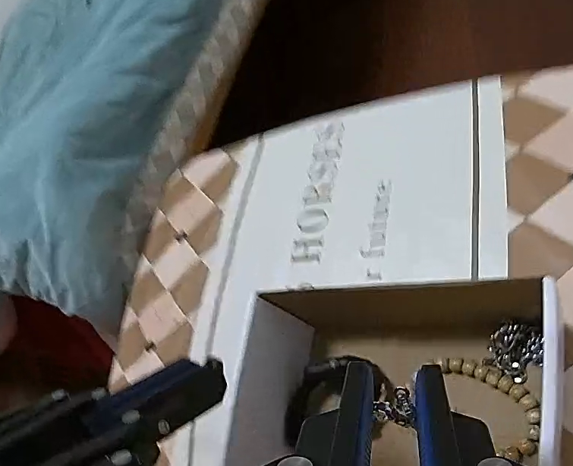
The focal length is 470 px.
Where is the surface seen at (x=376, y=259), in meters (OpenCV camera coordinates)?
(0.065, 0.020, 0.335)

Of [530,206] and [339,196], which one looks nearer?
[530,206]

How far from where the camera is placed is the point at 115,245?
0.559 m

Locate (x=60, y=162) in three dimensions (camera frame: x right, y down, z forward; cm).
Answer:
(-28.1, -8.7, 52.3)

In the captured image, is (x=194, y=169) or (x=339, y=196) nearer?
(x=339, y=196)

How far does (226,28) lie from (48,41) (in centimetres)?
113.8

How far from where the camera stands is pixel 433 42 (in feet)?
3.558

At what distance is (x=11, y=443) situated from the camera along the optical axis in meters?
0.156

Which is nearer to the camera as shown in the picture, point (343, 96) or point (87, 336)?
point (87, 336)

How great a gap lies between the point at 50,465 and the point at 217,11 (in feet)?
2.646

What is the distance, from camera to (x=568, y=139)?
0.286 m

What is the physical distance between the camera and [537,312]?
22.3 cm

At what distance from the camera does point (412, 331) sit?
11.37 inches

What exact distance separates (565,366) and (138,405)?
0.222 meters

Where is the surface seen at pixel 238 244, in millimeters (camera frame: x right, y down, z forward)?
(-45, 11, 433)

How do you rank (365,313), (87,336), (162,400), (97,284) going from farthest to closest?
(87,336) > (97,284) > (365,313) > (162,400)

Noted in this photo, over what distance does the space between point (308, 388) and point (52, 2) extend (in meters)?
2.040

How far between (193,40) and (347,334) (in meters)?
0.588

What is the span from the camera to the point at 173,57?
0.672 m

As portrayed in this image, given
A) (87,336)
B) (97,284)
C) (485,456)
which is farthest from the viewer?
(87,336)

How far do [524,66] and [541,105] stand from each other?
28.09 inches

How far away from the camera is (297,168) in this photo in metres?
0.435

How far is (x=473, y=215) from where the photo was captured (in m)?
0.304
